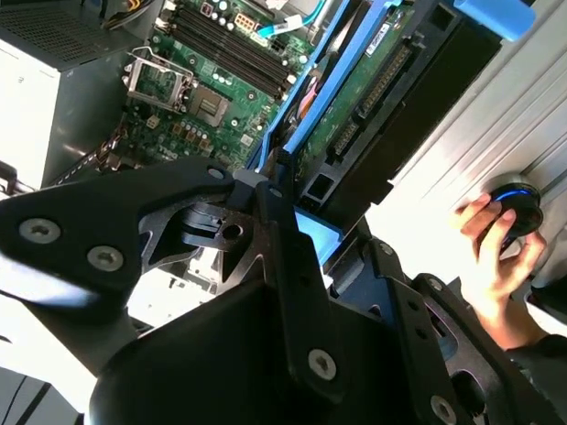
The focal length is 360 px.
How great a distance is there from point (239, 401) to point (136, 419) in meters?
0.016

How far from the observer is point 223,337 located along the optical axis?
0.228 ft

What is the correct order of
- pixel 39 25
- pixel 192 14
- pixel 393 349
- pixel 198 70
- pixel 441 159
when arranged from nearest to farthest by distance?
pixel 393 349 → pixel 39 25 → pixel 192 14 → pixel 198 70 → pixel 441 159

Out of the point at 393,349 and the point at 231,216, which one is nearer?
the point at 393,349

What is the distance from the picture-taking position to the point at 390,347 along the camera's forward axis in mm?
86

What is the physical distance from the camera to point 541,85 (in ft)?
1.279

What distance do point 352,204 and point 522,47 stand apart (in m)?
0.371

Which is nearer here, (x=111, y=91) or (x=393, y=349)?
(x=393, y=349)

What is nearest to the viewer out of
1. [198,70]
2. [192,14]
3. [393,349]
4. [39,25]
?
[393,349]

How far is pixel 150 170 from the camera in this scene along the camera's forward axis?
0.318ft

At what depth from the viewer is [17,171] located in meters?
0.338

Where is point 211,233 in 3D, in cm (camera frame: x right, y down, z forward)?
(-2.2, 0.6, 11.1)

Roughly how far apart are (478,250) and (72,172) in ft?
1.587

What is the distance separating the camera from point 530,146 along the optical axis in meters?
0.425

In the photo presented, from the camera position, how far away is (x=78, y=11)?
377mm

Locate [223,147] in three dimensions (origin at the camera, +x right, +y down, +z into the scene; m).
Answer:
(-0.076, -0.082, 0.455)

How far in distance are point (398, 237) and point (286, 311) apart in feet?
1.563

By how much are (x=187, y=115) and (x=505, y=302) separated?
0.483 m

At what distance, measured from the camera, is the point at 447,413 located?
0.071 meters

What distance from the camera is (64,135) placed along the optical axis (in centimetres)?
34.1

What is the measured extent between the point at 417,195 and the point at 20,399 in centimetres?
139.0

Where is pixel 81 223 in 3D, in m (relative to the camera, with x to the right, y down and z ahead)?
(-0.040, 0.002, 0.072)
